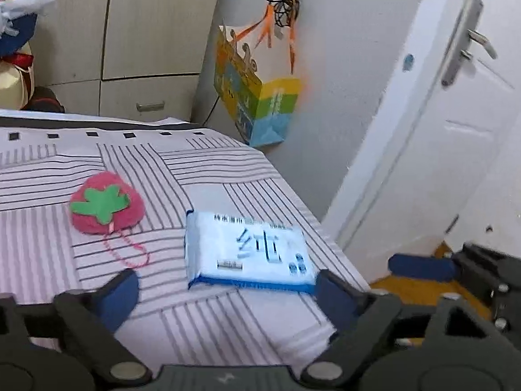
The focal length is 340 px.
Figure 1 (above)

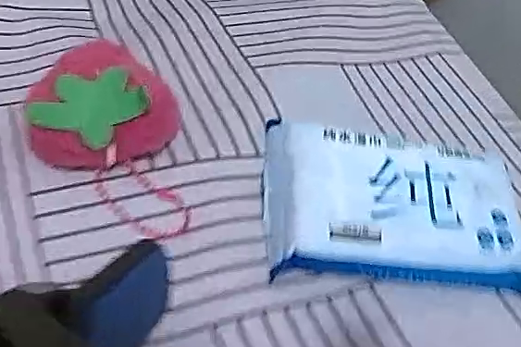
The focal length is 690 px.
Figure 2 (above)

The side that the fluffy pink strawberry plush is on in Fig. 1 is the left.
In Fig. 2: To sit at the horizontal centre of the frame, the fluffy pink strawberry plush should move right.
